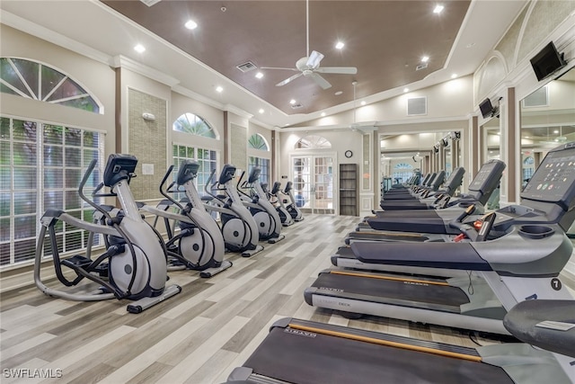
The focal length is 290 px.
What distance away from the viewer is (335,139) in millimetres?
10203

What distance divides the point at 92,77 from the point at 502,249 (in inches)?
215

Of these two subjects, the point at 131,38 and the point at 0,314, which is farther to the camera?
the point at 131,38

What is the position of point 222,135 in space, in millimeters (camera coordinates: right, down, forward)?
(-1745, -1517, 7770)

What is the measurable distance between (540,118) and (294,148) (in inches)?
286

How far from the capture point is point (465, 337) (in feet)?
6.98

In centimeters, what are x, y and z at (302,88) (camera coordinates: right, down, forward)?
(36, -252, 707)

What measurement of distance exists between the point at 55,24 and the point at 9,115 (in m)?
1.32

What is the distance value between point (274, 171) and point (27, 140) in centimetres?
754

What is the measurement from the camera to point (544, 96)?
4207 millimetres

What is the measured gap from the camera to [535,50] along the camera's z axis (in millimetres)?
4164

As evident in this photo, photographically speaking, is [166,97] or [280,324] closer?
[280,324]

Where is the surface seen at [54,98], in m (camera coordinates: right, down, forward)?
(-3.22, -1.29, 4.00)

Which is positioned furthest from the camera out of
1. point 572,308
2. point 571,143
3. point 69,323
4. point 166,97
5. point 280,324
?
point 166,97

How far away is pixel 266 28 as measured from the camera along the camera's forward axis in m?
4.49

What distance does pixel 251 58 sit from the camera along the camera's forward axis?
536 cm

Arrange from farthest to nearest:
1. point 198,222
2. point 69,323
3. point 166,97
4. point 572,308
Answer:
1. point 166,97
2. point 198,222
3. point 69,323
4. point 572,308

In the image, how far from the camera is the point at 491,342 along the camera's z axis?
2.08m

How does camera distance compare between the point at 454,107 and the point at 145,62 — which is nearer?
the point at 145,62

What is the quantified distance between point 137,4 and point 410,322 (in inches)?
181

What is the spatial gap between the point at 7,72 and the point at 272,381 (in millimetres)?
4606

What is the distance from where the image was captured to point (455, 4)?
14.9 ft

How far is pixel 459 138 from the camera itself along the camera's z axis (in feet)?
28.6
